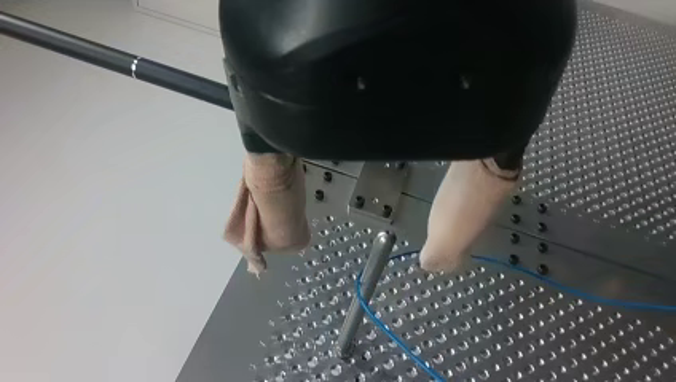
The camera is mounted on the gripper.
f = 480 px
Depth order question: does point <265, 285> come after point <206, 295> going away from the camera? no
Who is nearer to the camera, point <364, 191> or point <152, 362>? point <364, 191>
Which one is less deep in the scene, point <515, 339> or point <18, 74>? point <515, 339>
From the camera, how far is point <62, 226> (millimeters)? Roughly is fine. 1210
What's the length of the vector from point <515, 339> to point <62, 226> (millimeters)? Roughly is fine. 1152
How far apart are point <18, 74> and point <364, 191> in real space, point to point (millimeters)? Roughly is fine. 1520
